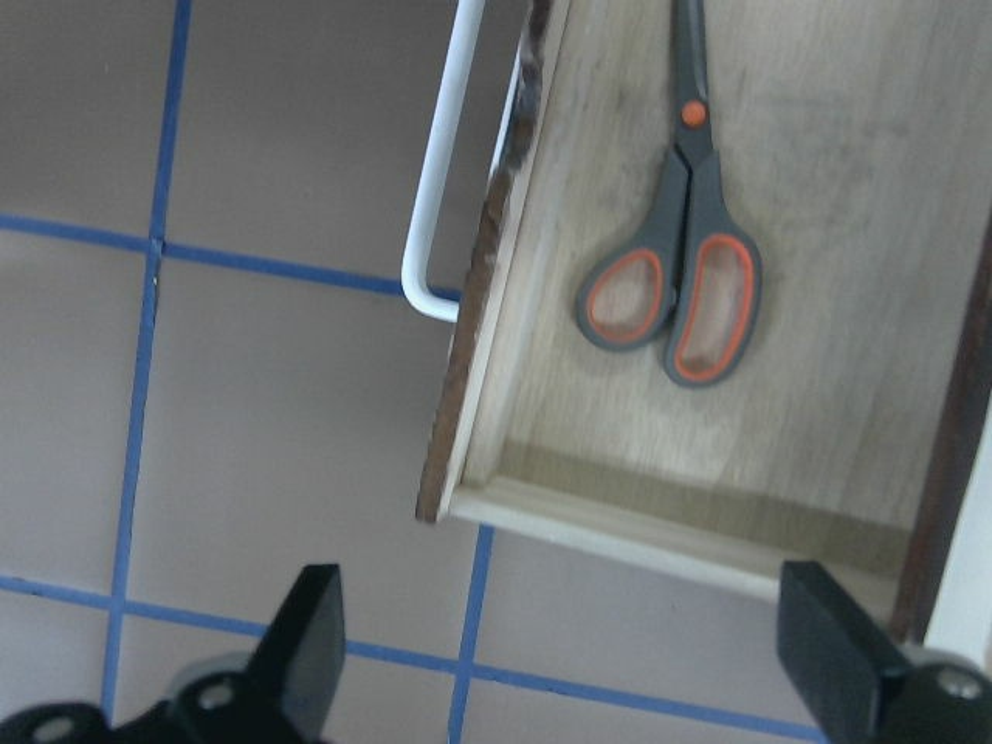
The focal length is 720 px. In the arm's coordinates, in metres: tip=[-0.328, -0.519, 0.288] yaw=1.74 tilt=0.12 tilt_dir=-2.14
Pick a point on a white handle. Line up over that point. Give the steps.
White handle: at (422, 298)
Spot straight below the gripper: (560, 495)
Offset right in the picture ≈ -0.057 m
Offset up in the picture ≈ 0.086 m
Picture right, in the arm's axes = (cos(yaw), sin(yaw)) = (cos(1.74), sin(1.74)) = (-0.168, 0.986)
Picture up, in the arm's axes = (-sin(yaw), cos(yaw)) = (-0.986, -0.168)
Move = offset right · picture right + offset up · picture up = -0.057 · (-0.168, 0.986) + 0.086 · (-0.986, -0.168) = (-0.075, -0.071) m
Target = tip + move = (-0.328, -0.519) + (-0.075, -0.071) = (-0.403, -0.590) m
Length of the move = √((-0.075)² + (-0.071)²) = 0.103 m
Lined up before the move (within 0.02 m)? 0.103 ≥ 0.02, so no
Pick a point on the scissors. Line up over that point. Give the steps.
Scissors: at (687, 267)
Spot straight below the gripper: (560, 495)
Offset right in the picture ≈ 0.054 m
Offset up in the picture ≈ 0.097 m
Picture right, in the arm's axes = (cos(yaw), sin(yaw)) = (cos(1.74), sin(1.74)) = (-0.168, 0.986)
Picture up, in the arm's axes = (-sin(yaw), cos(yaw)) = (-0.986, -0.168)
Move = offset right · picture right + offset up · picture up = 0.054 · (-0.168, 0.986) + 0.097 · (-0.986, -0.168) = (-0.105, 0.037) m
Target = tip + move = (-0.328, -0.519) + (-0.105, 0.037) = (-0.433, -0.482) m
Length of the move = √((-0.105)² + 0.037²) = 0.111 m
Lined up before the move (within 0.02 m)? 0.111 ≥ 0.02, so no
